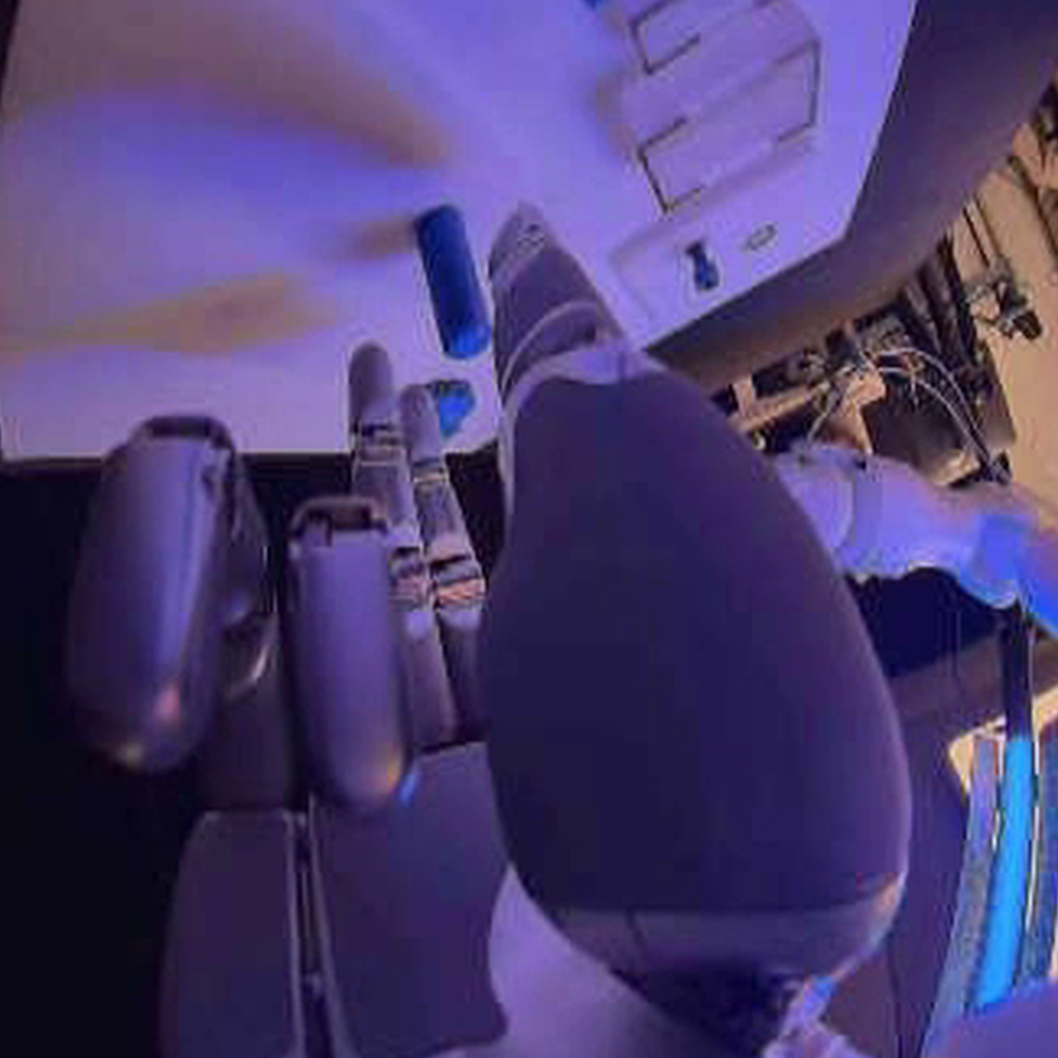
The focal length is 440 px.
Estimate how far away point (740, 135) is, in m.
0.13
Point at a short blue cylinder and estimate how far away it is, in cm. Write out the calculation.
Pixel: (460, 304)
Edge pixels: (436, 211), (472, 356)
Size in pixels = √((472 − 436)² + (356 − 211)²) = 149 px
True size ≈ 4.2 cm
Distance from the camera = focal length × true size / size in pixels = 440 × 4.2 / 149 = 12.4 cm
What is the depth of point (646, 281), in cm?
23.9
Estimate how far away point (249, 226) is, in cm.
10.7
